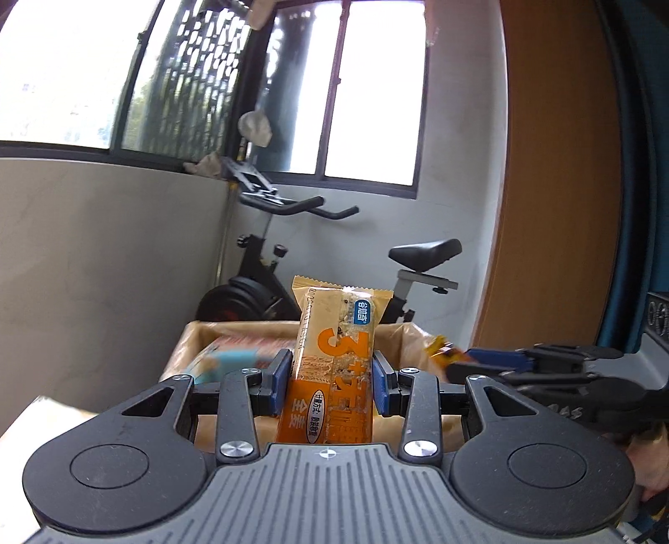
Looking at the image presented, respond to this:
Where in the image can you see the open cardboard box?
[184,347]

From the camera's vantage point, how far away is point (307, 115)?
1.57 metres

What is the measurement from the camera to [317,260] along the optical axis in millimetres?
1449

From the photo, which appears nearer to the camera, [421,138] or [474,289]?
[474,289]

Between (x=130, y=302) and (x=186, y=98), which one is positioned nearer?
(x=130, y=302)

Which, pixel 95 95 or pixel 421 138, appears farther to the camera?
pixel 421 138

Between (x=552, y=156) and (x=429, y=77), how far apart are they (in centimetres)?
91.5

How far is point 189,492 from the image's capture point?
4.5 cm

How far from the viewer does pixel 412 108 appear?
1335 millimetres

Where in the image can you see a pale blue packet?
[226, 362]

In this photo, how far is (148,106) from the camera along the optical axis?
1.16m

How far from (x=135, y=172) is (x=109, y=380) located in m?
0.86

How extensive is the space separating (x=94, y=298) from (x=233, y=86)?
1.46m

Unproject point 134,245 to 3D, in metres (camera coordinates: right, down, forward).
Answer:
(-0.776, -0.146, 1.097)

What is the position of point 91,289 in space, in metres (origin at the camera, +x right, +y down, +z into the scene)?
(-0.878, 0.030, 0.935)

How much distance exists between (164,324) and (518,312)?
1.38 metres

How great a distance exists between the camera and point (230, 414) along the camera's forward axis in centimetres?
7.5

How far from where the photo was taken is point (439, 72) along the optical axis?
3.744 ft

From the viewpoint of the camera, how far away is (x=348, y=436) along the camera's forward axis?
11.1cm
